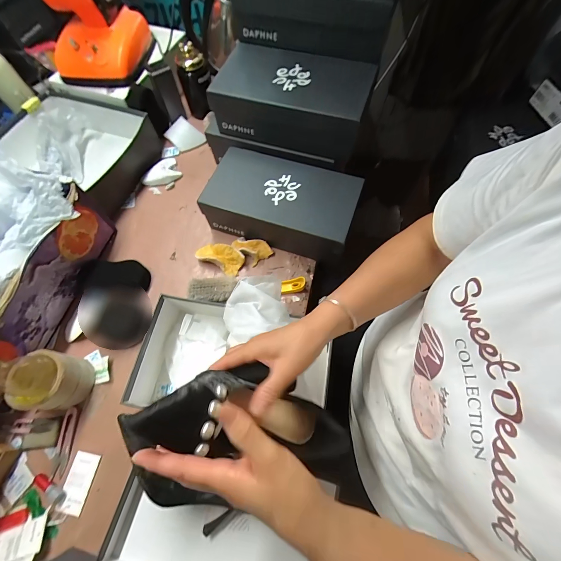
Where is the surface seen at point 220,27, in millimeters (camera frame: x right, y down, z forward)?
(-148, -621, 703)

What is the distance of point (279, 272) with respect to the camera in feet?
1.951

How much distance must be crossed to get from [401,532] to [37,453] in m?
0.551

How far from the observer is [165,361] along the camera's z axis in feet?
1.697

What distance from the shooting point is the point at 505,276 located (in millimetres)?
226

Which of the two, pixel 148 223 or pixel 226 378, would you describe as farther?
pixel 148 223

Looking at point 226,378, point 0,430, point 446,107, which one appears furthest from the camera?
point 446,107

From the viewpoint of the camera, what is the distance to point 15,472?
0.457 m

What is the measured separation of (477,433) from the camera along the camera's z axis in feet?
0.730

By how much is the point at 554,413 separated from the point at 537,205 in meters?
0.144

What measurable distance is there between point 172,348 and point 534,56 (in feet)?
3.857

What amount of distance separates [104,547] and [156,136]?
2.571 feet

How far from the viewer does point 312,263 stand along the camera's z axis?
0.595m

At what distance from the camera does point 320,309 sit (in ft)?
1.135

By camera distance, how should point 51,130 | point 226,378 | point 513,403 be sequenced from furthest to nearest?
point 51,130, point 226,378, point 513,403

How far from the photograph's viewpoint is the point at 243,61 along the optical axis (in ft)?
2.183

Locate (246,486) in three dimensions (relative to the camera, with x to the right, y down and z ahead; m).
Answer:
(-0.026, 0.159, 0.220)

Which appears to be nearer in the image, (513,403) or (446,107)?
(513,403)

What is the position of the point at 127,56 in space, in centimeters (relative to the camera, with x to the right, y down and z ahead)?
(-33.9, -49.5, 63.4)

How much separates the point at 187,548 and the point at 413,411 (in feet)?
1.426

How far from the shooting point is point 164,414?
0.241 meters

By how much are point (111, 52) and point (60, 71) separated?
140mm

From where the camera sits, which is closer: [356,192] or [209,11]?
[356,192]
